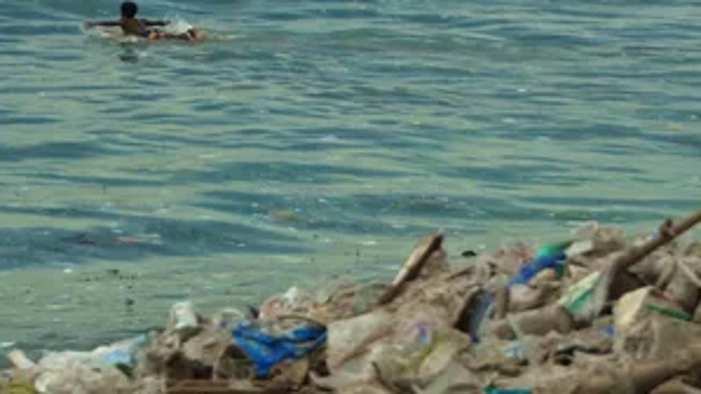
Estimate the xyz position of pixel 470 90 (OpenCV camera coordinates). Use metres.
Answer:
(0.83, -0.74, 16.31)

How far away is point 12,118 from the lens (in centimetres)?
1461

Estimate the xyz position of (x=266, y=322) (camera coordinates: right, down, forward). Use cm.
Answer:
(-20, 30, 557)

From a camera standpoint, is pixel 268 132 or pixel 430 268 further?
pixel 268 132

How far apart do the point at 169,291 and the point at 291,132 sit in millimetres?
4866

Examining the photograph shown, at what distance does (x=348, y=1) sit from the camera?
21.4 metres

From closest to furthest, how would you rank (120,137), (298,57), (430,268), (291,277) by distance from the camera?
(430,268), (291,277), (120,137), (298,57)

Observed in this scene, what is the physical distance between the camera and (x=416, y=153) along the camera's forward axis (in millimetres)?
13594

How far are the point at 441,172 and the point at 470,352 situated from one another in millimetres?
7647

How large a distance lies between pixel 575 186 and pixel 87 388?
283 inches

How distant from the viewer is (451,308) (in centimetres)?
564

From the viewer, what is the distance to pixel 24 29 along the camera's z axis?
1901 cm

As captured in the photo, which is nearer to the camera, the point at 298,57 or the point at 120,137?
the point at 120,137

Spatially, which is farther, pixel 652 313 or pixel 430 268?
pixel 430 268

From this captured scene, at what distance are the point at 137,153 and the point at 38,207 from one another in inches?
77.8

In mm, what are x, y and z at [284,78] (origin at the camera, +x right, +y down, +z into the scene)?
(-465, -839, 16721)

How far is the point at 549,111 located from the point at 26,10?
6.28m

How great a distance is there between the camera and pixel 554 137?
14395 millimetres

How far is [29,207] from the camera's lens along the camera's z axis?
457 inches

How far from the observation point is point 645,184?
12.5 metres

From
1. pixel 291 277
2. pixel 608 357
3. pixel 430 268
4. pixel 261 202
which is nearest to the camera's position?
pixel 608 357

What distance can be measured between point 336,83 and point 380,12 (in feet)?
13.7

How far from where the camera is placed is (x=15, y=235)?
10.9 m
